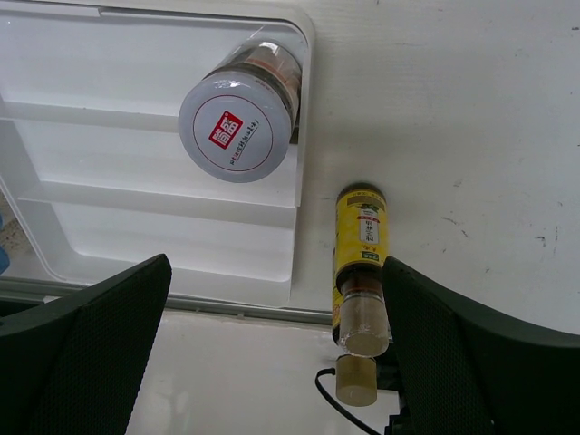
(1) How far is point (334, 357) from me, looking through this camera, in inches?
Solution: 18.4 inches
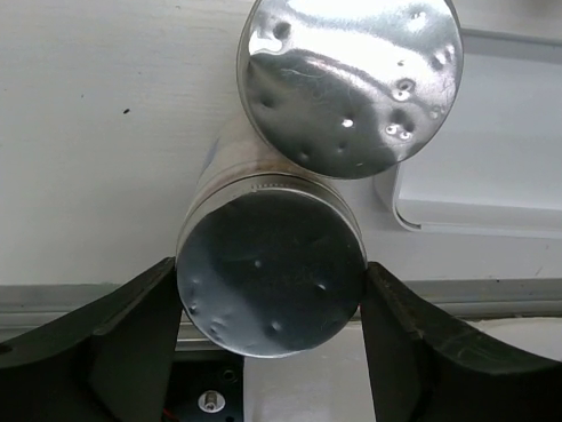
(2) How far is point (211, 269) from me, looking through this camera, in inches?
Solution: 5.1 inches
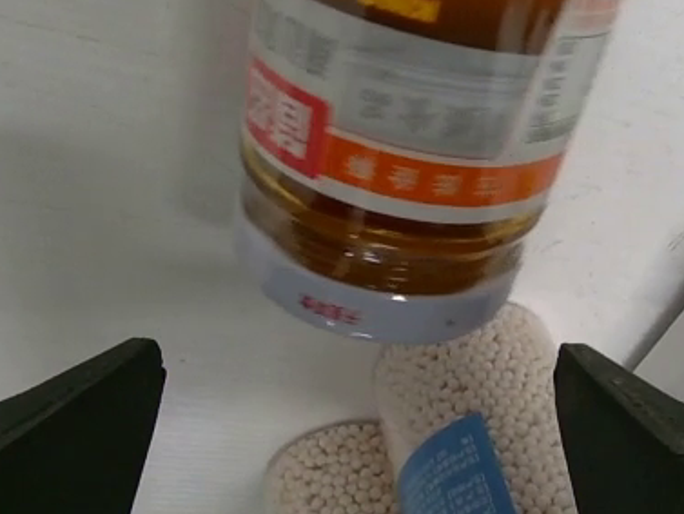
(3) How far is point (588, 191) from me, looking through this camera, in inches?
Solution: 7.6 inches
